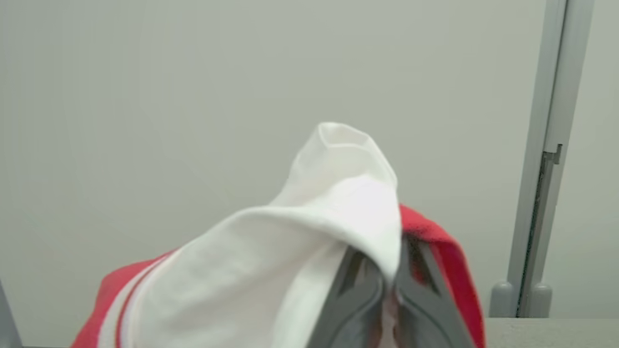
Query: Which sits in front relative to the camera, the spot at pixel column 121, row 167 or the spot at pixel column 459, row 162?
Result: spot at pixel column 459, row 162
Query: Which sits in front relative to the camera, the spot at pixel column 593, row 103 or the spot at pixel column 145, row 194?
Result: spot at pixel column 593, row 103
Query: The spot at pixel column 440, row 133 — depth? In mm, please. Number only.
Result: 653
Query: I want to know how far the spot at pixel column 459, row 162 is from the spot at pixel column 145, row 194. In mm, please. Number only.
Result: 542
Query: distance from the spot at pixel column 507, row 16 to the spot at pixel column 593, row 103? In mm, please. Number only.
Result: 201
Query: The spot at pixel column 307, row 116 to the spot at pixel column 440, row 133, how far? In mm, please. Number only.
Result: 219
